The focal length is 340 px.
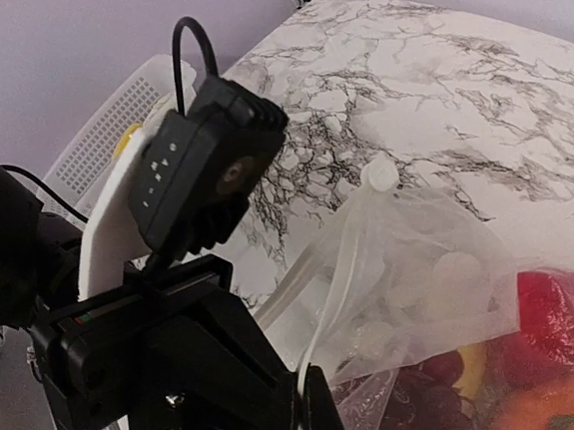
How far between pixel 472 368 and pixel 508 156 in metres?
0.192

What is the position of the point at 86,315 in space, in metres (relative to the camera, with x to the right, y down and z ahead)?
(-0.066, 0.033, 0.097)

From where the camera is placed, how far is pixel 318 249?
301mm

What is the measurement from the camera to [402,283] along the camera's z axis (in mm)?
242

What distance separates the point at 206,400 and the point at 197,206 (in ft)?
0.224

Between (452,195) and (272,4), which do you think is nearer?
(452,195)

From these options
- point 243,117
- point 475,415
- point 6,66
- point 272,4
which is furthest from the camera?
point 272,4

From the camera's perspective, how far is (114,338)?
91 mm

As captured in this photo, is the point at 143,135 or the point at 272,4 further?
the point at 272,4

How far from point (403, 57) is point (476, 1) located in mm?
156

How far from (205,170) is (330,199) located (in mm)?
259

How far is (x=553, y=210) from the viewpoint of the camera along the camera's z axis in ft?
0.741

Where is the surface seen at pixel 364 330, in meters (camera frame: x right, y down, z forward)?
(0.056, 0.083, 0.234)

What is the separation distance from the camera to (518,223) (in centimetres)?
23.8

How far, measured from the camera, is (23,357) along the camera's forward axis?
478mm

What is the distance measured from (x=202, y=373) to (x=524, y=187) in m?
0.286

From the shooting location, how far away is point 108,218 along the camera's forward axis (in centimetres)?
10.2

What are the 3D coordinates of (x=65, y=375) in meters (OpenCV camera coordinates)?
(-0.074, 0.054, 0.090)

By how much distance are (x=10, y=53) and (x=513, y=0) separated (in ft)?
2.545

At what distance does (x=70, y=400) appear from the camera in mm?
91

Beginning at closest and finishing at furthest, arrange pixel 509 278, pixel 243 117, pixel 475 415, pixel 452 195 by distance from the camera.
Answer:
pixel 243 117 → pixel 475 415 → pixel 509 278 → pixel 452 195

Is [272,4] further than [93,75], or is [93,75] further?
[272,4]

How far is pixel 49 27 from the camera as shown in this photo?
1.413 feet
